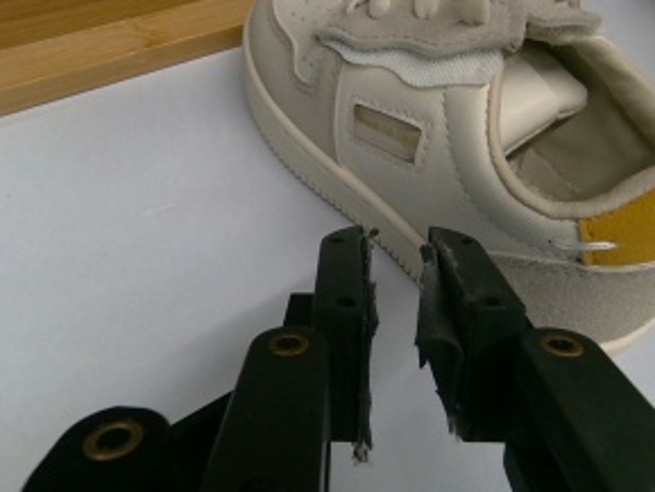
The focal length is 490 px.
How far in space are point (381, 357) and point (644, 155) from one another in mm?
87

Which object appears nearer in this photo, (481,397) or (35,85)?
(481,397)

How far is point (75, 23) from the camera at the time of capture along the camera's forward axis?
0.19 meters

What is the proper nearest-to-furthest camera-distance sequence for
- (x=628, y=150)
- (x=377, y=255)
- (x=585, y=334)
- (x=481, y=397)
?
(x=481, y=397), (x=585, y=334), (x=628, y=150), (x=377, y=255)

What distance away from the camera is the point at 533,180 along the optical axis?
158mm

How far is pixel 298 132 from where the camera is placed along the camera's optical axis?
15.3 cm

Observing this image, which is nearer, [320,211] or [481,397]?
[481,397]

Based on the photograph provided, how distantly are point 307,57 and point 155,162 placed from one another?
2.45 inches

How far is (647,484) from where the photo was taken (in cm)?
4.7

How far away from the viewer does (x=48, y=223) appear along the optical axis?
152mm

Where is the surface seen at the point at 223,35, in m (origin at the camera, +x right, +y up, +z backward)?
(-0.040, 0.082, -0.192)

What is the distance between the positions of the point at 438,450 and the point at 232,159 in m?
0.11

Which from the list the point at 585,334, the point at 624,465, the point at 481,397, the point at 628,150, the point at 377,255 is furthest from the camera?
the point at 377,255

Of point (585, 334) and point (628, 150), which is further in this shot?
point (628, 150)

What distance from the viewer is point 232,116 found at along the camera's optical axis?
180mm

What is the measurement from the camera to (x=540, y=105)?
127 millimetres

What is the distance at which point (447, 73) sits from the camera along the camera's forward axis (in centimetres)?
11.1

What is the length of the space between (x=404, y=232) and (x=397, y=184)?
15 mm

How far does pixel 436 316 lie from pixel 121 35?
164mm

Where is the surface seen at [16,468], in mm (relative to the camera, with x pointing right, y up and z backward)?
(-72, -52, -118)

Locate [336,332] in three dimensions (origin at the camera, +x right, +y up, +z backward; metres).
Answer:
(0.002, -0.013, -0.077)

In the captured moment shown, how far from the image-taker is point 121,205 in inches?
6.19

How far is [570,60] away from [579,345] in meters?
0.09
